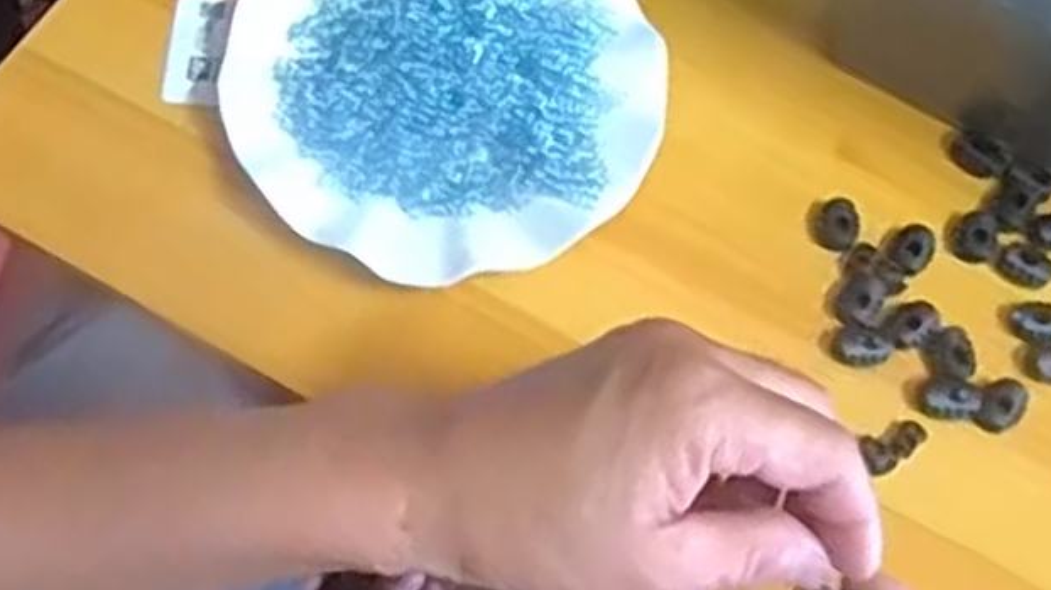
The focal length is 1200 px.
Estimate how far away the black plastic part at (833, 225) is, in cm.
51.0
